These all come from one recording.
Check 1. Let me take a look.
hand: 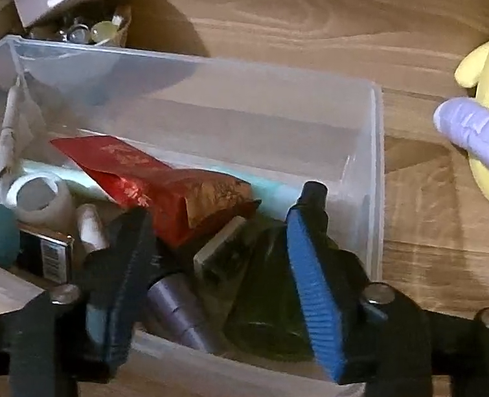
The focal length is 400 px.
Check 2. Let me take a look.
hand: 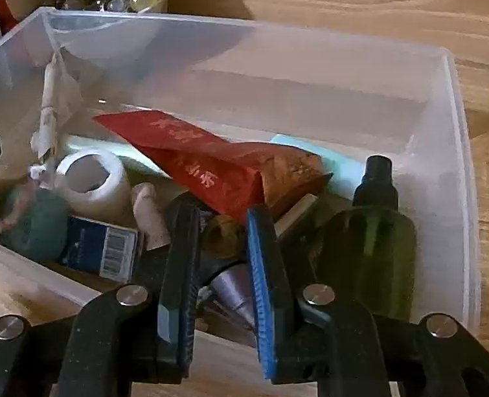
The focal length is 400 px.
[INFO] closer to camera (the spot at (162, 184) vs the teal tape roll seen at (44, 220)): the teal tape roll seen at (44, 220)
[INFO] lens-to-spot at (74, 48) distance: 242 mm
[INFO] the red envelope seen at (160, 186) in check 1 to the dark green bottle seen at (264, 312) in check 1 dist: 75 mm
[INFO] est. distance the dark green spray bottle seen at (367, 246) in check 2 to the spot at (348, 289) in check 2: 21 mm
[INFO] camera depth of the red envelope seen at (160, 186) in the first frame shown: 185 mm
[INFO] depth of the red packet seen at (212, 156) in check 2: 179 mm
